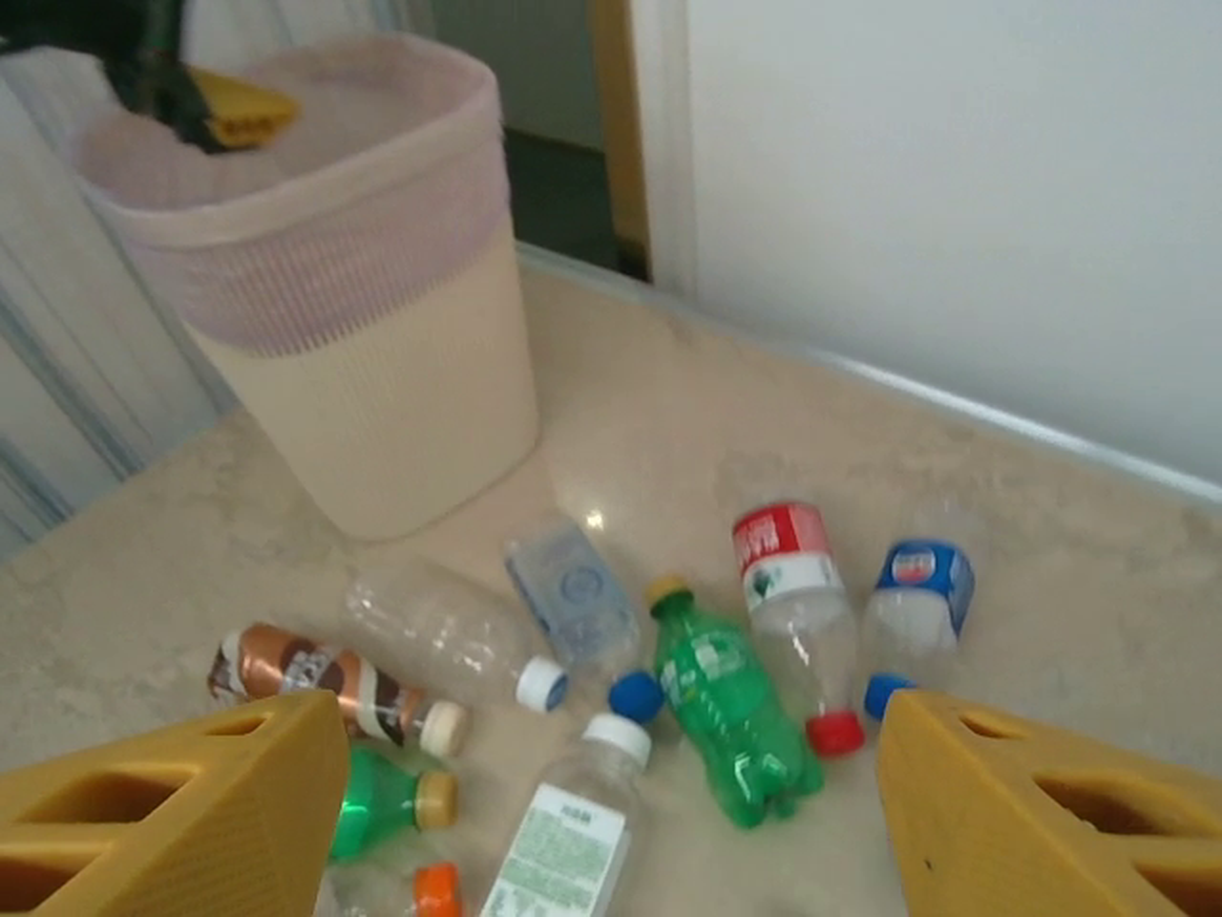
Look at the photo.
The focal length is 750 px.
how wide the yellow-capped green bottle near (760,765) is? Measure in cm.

Approx. 5.6 cm.

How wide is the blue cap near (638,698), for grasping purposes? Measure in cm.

Approx. 2.9 cm.

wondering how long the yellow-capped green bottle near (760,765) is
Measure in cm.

Approx. 15.6 cm.

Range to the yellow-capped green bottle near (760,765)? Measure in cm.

Approx. 40.3 cm.

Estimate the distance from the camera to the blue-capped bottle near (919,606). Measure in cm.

Approx. 45.5 cm.

